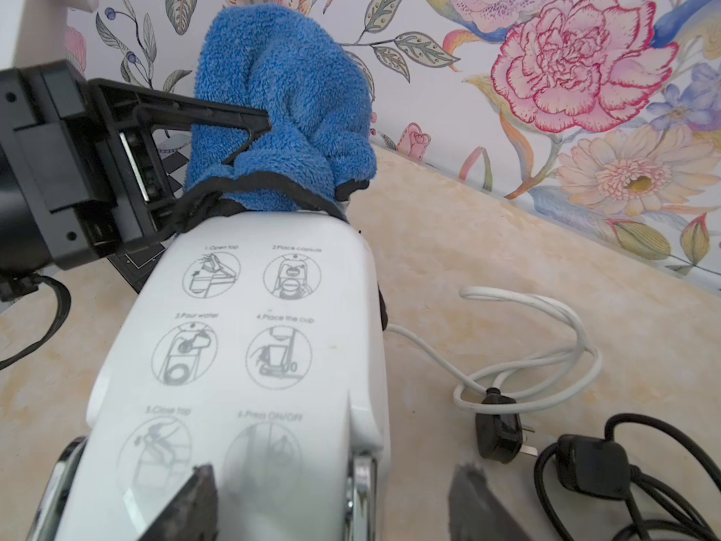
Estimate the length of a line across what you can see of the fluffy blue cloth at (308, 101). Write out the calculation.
Real span ≈ 9.1 cm
Edges: (194, 94), (371, 106)
Apparent span = √((371 − 194)² + (106 − 94)²) = 177 px
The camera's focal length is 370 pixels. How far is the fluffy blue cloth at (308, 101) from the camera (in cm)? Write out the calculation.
Distance from the camera = focal length × real span ÷ apparent span = 370 × 9.1 ÷ 177 = 19.0 cm
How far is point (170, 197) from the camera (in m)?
0.165
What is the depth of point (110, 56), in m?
0.461
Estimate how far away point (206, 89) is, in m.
0.178
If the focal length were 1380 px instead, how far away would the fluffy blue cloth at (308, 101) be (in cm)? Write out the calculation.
Distance from the camera = focal length × real span ÷ apparent span = 1380 × 9.1 ÷ 177 = 70.9 cm
